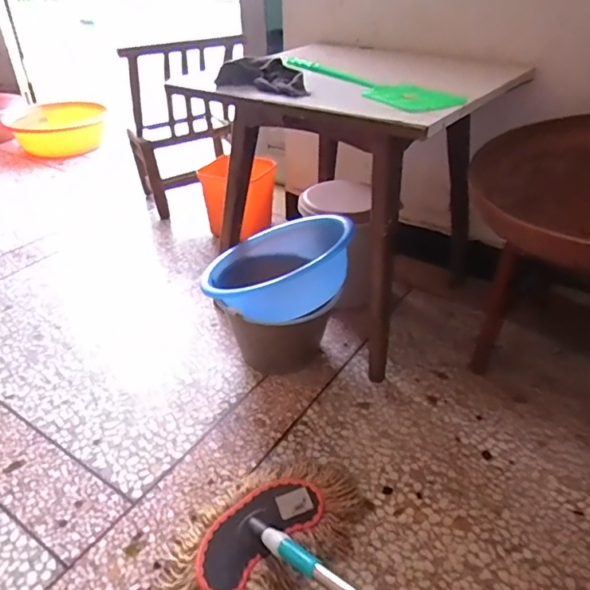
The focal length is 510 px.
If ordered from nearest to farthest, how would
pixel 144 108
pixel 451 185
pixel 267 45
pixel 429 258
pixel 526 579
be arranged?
pixel 526 579 < pixel 451 185 < pixel 429 258 < pixel 144 108 < pixel 267 45

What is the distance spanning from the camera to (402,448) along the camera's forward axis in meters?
1.051

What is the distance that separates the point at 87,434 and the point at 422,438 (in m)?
0.709

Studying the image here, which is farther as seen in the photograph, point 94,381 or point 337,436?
point 94,381

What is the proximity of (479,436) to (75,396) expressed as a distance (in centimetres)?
90.4

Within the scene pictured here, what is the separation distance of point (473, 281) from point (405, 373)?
48.6 cm

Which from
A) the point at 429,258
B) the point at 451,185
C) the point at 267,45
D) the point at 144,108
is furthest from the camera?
the point at 267,45

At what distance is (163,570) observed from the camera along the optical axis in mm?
842

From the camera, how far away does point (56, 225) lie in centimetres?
193.1

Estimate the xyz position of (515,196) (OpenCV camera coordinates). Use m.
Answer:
(0.502, -0.224, 1.167)

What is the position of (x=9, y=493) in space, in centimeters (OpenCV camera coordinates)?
(-53.9, 37.6, 97.0)

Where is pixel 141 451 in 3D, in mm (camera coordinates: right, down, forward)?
(-315, 322, 1053)

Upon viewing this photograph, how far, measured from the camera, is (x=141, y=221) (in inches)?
78.67

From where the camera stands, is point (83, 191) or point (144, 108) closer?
point (144, 108)

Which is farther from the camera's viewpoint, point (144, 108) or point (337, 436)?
point (144, 108)

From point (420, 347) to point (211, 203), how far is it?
3.036 feet

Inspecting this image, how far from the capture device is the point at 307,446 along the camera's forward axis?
1.058 m

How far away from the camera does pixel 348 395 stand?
1177 millimetres

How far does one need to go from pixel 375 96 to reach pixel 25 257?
1.326 metres

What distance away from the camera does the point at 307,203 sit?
1358 mm

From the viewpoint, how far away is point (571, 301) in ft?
4.348

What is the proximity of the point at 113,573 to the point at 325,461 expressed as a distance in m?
0.421

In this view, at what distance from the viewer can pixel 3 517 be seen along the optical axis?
93.1cm
